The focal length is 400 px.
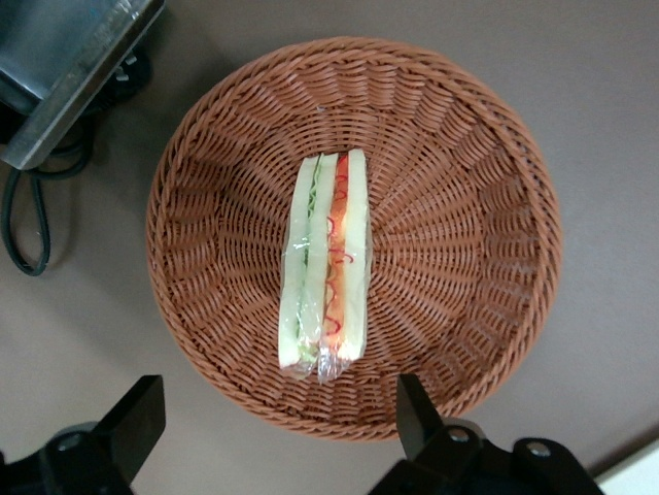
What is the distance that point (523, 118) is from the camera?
0.973 ft

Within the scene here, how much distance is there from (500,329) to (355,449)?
0.192 m

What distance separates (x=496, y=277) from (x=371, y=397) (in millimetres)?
140

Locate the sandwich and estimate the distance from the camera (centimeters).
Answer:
(326, 264), 24.3 centimeters

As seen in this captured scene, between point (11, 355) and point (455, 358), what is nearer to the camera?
point (455, 358)

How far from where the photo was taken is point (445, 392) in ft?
1.001

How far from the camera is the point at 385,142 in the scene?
0.976ft

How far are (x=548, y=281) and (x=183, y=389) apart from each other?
337 mm

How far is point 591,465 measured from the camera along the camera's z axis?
36.0 cm

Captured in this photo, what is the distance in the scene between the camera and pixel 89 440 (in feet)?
0.338

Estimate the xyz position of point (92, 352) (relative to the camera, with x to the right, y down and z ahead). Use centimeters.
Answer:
(-23.8, 9.8, 39.3)

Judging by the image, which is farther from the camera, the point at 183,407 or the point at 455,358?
the point at 183,407

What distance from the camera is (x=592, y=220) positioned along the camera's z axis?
0.309 meters

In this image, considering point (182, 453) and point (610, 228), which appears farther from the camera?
point (182, 453)

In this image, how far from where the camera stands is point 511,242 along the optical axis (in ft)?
0.935

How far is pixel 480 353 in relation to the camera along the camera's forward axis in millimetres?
301

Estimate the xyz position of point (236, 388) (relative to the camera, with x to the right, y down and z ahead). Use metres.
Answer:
(-0.077, 0.108, 0.319)

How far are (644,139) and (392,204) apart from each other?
0.620ft
